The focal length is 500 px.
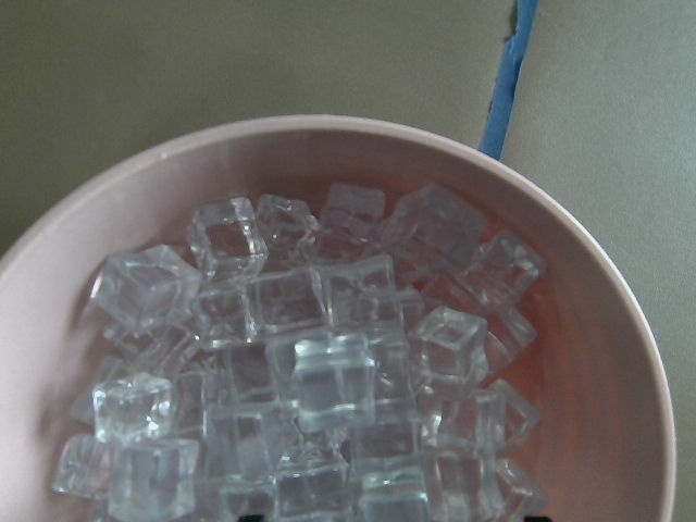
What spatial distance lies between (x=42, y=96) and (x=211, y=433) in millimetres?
158

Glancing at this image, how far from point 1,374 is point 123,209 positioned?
58 mm

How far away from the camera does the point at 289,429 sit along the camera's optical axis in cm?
17.1

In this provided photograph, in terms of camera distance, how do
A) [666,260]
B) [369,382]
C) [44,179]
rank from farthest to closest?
[666,260], [44,179], [369,382]

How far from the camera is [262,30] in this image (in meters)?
0.217

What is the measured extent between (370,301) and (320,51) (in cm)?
11.9

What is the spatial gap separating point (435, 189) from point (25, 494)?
16.3 centimetres

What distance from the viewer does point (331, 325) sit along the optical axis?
0.166 metres

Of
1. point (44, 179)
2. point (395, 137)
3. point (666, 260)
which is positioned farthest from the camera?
point (666, 260)

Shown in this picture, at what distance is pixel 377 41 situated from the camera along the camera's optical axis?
0.222m

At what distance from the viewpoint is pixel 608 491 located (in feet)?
0.535

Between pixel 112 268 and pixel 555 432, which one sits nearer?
pixel 112 268

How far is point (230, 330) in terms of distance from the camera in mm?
170

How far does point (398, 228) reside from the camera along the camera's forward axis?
16.8 centimetres

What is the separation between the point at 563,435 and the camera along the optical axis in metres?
0.184

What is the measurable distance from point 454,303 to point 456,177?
0.169 ft

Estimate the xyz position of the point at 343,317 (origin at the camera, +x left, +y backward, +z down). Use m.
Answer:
(0.002, -0.167, 0.019)

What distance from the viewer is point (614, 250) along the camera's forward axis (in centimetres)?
24.2

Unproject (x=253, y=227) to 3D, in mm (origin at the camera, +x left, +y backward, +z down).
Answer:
(33, -175, -11)

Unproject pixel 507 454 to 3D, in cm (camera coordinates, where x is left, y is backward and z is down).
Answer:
(-6.2, -19.9, 7.7)

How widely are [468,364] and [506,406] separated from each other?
1.38 inches

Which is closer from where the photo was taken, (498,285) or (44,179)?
(498,285)

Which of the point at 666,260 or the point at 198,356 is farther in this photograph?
the point at 666,260
